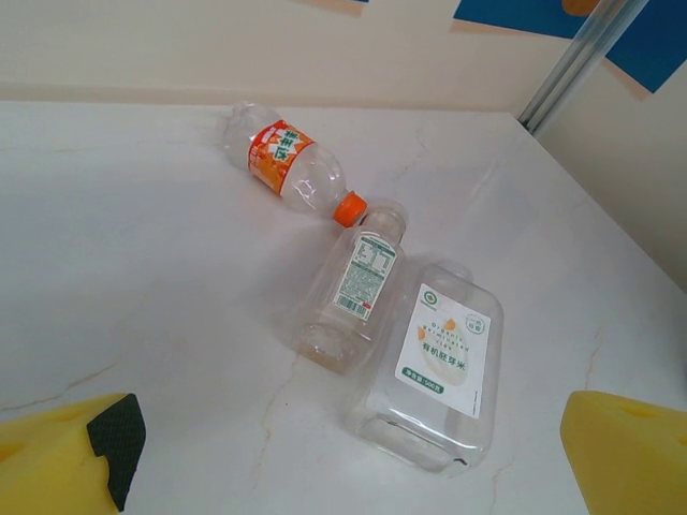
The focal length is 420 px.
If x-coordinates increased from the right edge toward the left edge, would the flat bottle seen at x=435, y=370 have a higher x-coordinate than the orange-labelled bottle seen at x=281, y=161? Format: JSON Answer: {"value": "no"}
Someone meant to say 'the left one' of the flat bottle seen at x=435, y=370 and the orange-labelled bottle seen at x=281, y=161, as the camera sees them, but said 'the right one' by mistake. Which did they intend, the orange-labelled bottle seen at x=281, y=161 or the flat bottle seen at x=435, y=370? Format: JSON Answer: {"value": "the orange-labelled bottle"}
